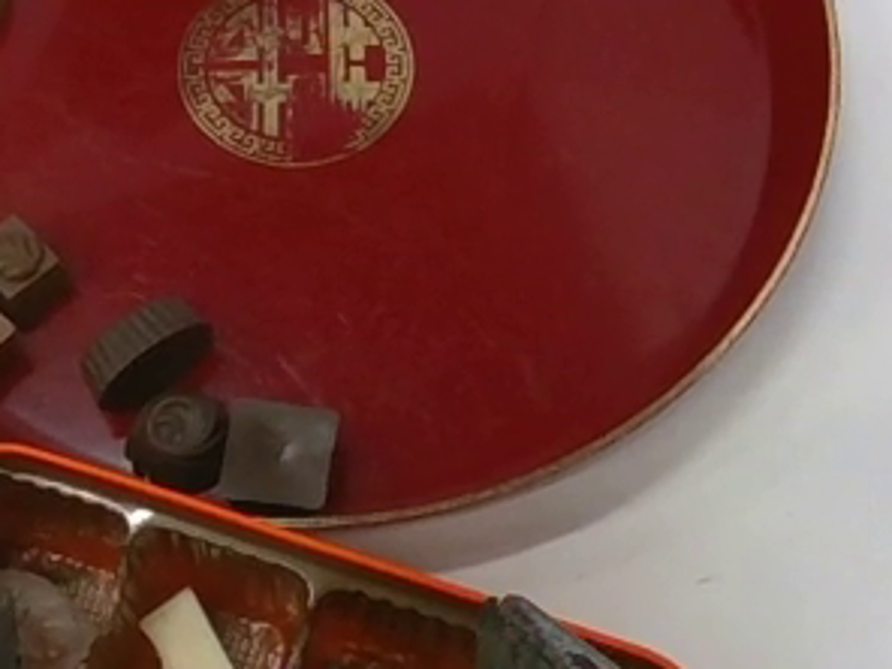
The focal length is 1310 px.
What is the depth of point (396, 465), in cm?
34.6
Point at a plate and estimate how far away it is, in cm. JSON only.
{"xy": [402, 106], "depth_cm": 38.2}
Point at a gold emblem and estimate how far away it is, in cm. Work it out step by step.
Location: (296, 55)
Edge pixels: (179, 67), (411, 67)
Apparent size = 411 - 179 = 232 px
Real size ≈ 6.9 cm
Depth = focal length × real size / apparent size = 1310 × 6.9 / 232 = 39.0 cm
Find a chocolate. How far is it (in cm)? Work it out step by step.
Location: (155, 342)
Edge pixels: (92, 389), (198, 314)
Apparent size = √((198 - 92)² + (389 - 314)²) = 130 px
Real size ≈ 3.3 cm
Depth = focal length × real size / apparent size = 1310 × 3.3 / 130 = 33.3 cm
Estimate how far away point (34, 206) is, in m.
0.372
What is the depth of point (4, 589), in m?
0.317
